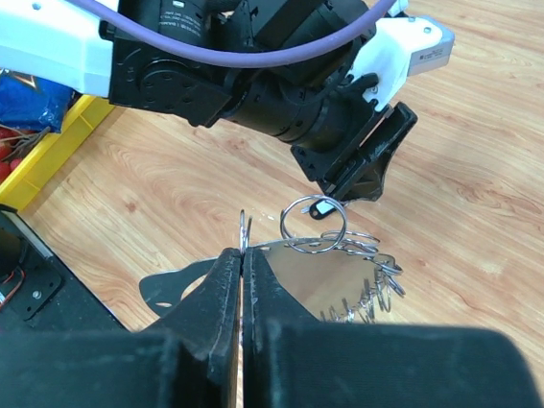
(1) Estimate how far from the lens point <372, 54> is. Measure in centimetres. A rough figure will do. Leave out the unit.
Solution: 32
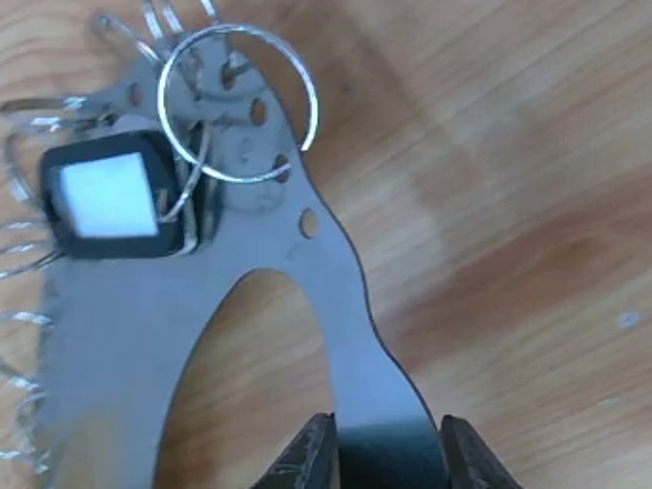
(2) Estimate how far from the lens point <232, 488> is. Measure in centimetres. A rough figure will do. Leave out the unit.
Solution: 19
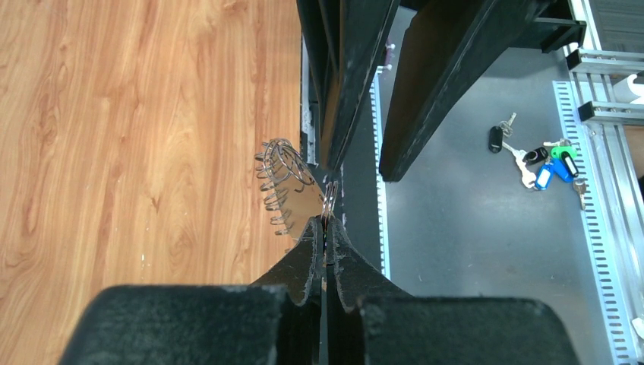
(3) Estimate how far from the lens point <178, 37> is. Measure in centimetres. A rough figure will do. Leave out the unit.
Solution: 53
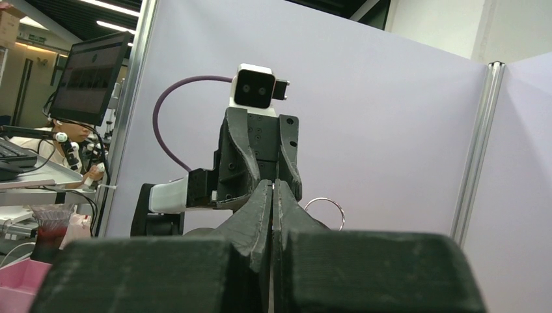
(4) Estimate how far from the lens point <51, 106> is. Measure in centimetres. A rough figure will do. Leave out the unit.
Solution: 72
